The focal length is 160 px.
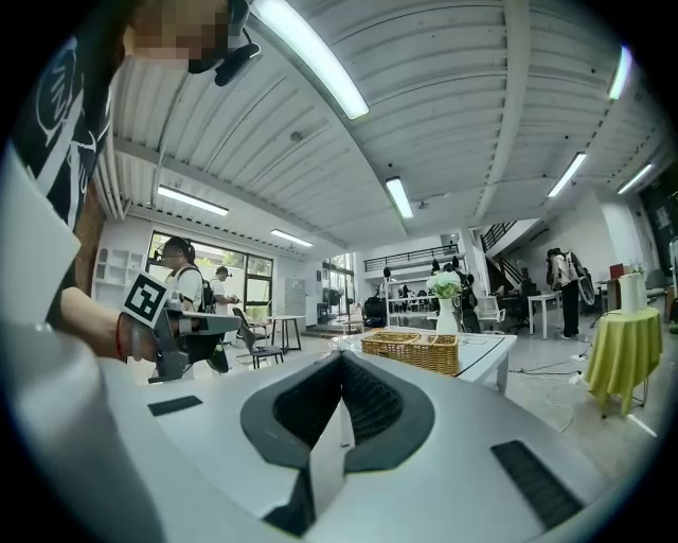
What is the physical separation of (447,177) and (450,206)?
3.401 ft

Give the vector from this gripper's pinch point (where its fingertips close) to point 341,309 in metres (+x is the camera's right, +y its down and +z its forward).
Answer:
(-0.026, 1.173, 5.127)

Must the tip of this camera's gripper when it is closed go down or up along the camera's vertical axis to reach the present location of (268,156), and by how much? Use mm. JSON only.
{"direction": "up", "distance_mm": 1610}

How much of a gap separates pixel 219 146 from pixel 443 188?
3.580 meters

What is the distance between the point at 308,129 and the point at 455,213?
358.9cm

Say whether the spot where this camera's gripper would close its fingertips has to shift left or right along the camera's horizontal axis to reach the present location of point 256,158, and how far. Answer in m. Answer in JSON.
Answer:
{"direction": "left", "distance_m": 1.160}

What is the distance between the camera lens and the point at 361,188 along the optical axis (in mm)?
2521

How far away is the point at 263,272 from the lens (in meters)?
4.826

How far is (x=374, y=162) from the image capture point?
79.02 inches

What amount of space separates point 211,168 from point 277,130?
3.968 ft

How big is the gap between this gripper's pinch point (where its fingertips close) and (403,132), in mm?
2351

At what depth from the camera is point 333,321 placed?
5.081 metres

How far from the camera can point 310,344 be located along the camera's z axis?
3701mm

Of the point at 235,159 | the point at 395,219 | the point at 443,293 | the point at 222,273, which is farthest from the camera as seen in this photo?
the point at 395,219

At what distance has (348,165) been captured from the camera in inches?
80.42

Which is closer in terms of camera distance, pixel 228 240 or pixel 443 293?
pixel 443 293

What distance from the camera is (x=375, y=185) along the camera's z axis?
7.990 ft

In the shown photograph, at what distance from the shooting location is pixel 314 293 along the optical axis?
17.814ft

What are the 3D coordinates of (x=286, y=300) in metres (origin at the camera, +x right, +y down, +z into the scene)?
(-1.697, 0.856, 4.639)

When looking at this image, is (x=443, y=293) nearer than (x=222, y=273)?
Yes

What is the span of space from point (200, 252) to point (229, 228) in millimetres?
1067

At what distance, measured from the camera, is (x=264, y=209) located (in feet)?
8.823

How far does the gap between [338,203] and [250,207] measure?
167.8 cm

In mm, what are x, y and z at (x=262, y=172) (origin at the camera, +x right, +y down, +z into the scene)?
(-1203, -1498, 2012)

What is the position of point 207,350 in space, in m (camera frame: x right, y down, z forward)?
(-0.249, 0.143, 0.223)

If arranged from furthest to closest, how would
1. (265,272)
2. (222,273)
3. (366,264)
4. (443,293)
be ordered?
1. (366,264)
2. (265,272)
3. (222,273)
4. (443,293)

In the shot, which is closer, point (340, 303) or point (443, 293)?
point (443, 293)
